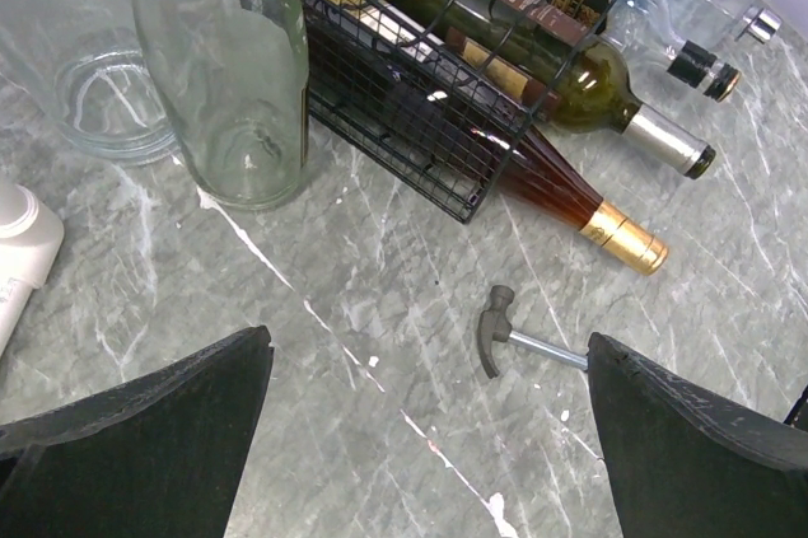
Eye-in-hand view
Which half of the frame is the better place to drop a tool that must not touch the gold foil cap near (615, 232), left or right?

Left.

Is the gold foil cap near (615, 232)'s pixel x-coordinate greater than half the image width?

Yes.

